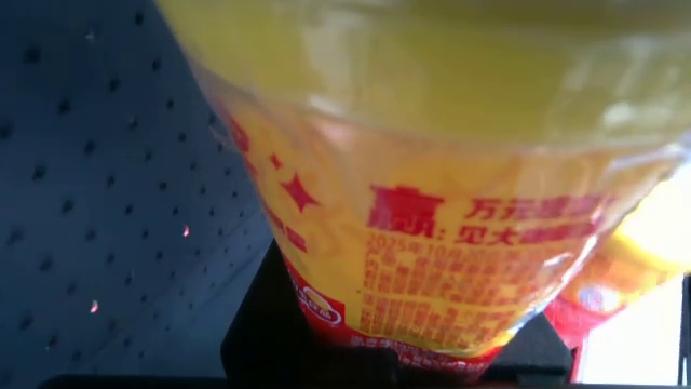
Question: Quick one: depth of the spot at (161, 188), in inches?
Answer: around 9.0 inches

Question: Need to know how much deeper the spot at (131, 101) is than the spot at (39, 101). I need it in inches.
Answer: around 1.3 inches

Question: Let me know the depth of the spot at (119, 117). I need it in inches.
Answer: around 7.3 inches

